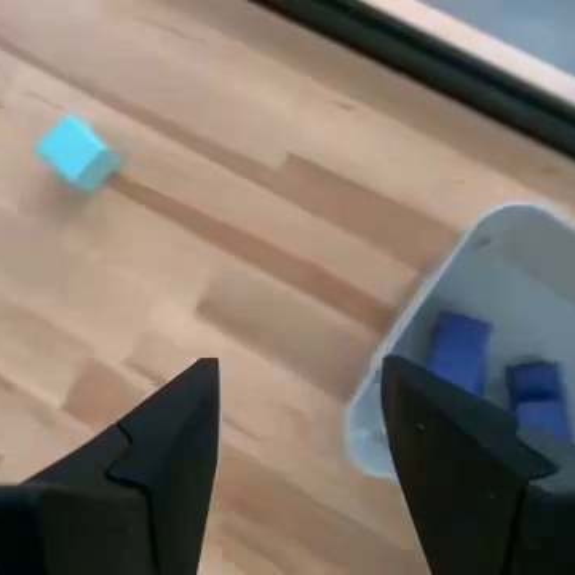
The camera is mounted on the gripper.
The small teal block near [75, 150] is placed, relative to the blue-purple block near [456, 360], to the left in this shot.
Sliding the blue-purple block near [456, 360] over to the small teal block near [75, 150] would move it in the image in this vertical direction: up.
